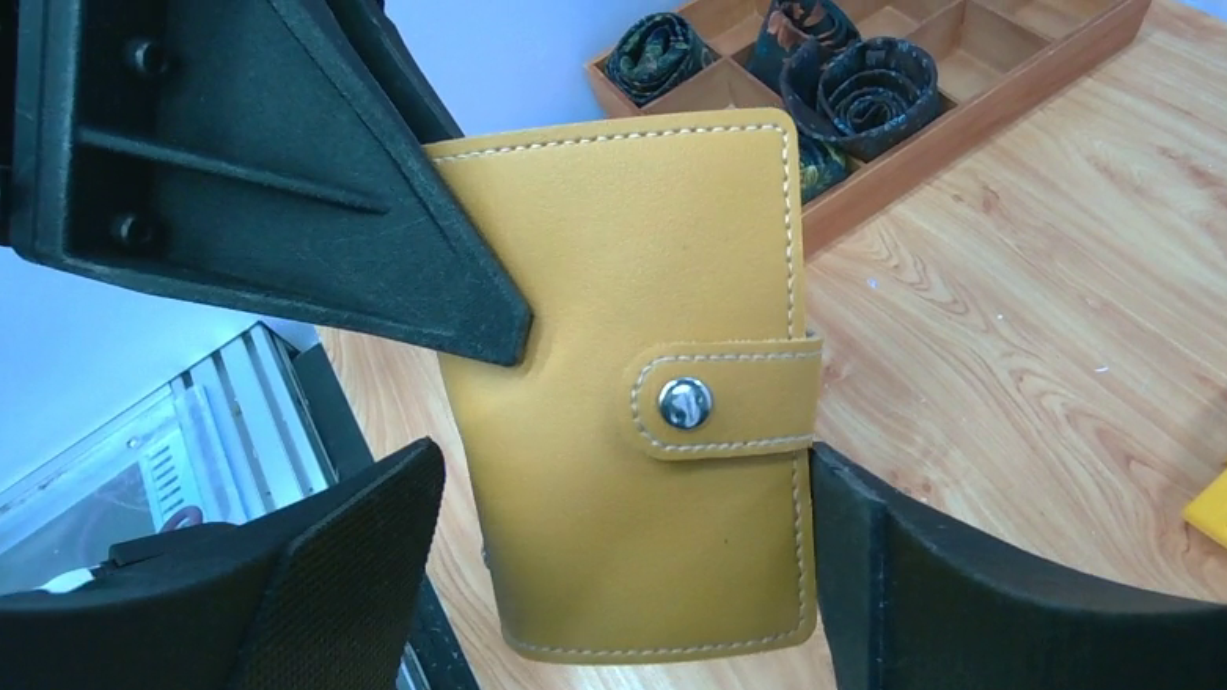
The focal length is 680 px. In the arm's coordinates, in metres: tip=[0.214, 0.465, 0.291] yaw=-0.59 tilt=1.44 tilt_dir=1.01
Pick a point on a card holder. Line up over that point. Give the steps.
Card holder: at (637, 436)
Going straight down, the gripper lands at: (620, 458)
Error right in the picture ≈ 0.009 m
Error up in the picture ≈ -0.004 m
Picture right, in the arm's axes = (cos(yaw), sin(yaw)) = (cos(-0.59), sin(-0.59)) = (0.831, -0.556)
Picture up, in the arm's axes = (-sin(yaw), cos(yaw)) = (0.556, 0.831)
Move = error right × picture right + error up × picture up = 0.009 × (0.831, -0.556) + (-0.004) × (0.556, 0.831) = (0.005, -0.008) m
New position = tip + move = (0.214, 0.465) + (0.005, -0.008) = (0.219, 0.457) m
Length of the move = √(0.005² + (-0.008)²) = 0.009 m
Already lined up (within 0.02 m)? 0.009 < 0.02, so yes
